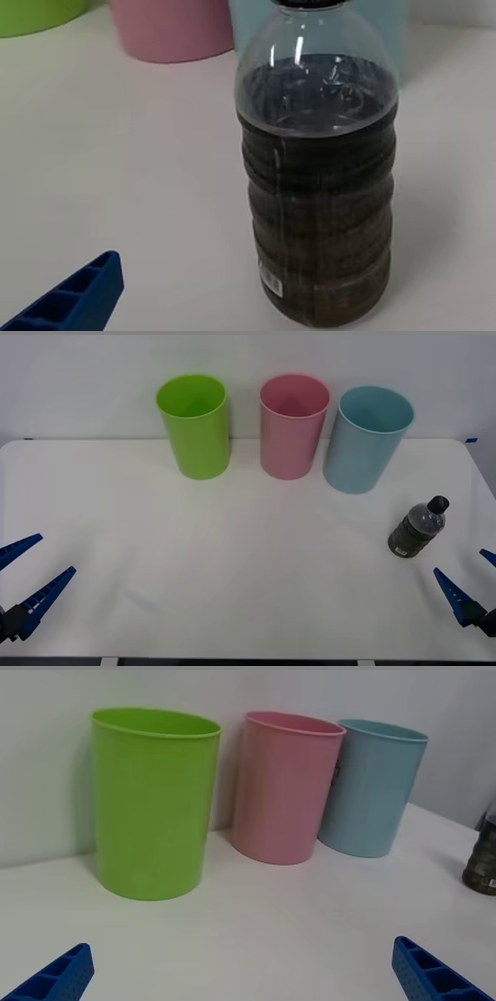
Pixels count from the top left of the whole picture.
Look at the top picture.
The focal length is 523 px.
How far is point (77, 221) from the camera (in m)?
0.33
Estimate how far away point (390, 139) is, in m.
0.22
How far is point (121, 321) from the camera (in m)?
0.27
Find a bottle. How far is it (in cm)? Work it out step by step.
Pixel: (319, 136)
Endpoints: (242, 128), (394, 128)
Span in the image = 394 - 242 = 152 px
Real span ≈ 6.2 cm
Distance = focal length · real span / span in the image = 523 · 6.2 / 152 = 21.3 cm
